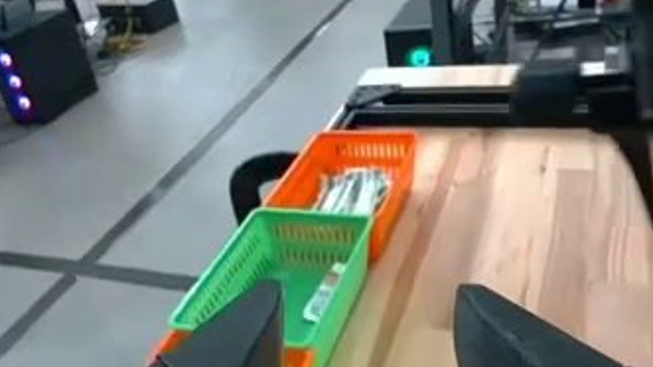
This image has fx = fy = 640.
Question: Please compute the straight-line distance between the surface at x=277, y=103 and the surface at x=281, y=330.
Answer: 3.03 meters

Question: how much farther is the surface at x=277, y=103 compared to the surface at x=348, y=225
Answer: 2.56 meters

Question: Where along the depth axis is the surface at x=46, y=129, counting from the camera?
Answer: 3.35 meters

